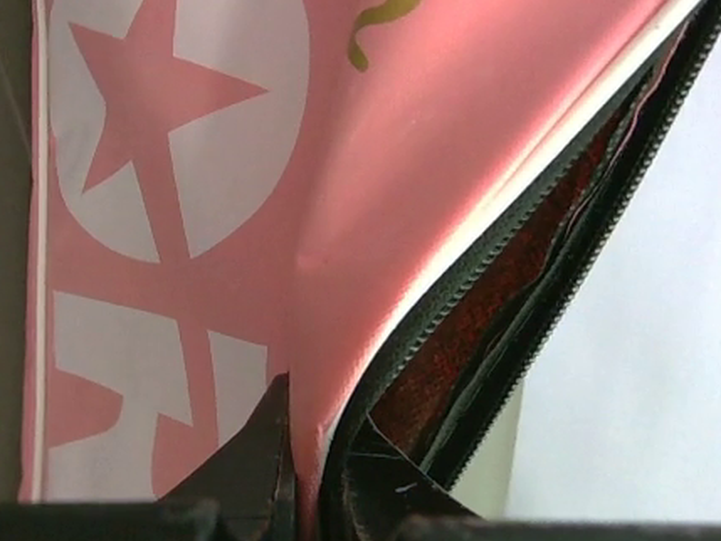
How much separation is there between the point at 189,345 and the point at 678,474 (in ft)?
2.19

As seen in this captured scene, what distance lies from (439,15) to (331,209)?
3.1 centimetres

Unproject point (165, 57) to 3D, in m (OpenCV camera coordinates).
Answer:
(-0.052, -0.057, 0.175)

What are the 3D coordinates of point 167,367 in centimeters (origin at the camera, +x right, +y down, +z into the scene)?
(-5.6, 2.8, 18.6)

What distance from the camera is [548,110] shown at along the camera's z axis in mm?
92

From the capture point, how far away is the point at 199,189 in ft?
0.56

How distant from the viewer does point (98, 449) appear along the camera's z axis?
21.1 cm

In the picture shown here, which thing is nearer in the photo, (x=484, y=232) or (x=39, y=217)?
(x=484, y=232)

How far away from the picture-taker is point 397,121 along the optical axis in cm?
9.6

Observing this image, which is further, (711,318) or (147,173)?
(711,318)

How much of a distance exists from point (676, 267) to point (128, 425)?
24.69 inches

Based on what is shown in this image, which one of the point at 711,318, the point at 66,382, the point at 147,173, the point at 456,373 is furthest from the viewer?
the point at 711,318

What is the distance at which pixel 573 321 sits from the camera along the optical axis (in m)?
0.74

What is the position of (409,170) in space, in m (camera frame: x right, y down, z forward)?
(0.007, -0.014, 0.094)

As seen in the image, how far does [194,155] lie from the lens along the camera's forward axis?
0.17m

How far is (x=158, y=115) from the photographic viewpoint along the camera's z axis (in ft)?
0.59

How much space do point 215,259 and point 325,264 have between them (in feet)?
0.27

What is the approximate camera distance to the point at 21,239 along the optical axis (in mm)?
221

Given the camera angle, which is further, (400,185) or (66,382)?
(66,382)

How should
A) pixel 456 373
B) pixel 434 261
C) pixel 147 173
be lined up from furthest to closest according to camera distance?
pixel 147 173
pixel 456 373
pixel 434 261

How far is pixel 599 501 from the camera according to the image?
74.2 cm

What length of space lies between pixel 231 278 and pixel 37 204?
0.319 feet
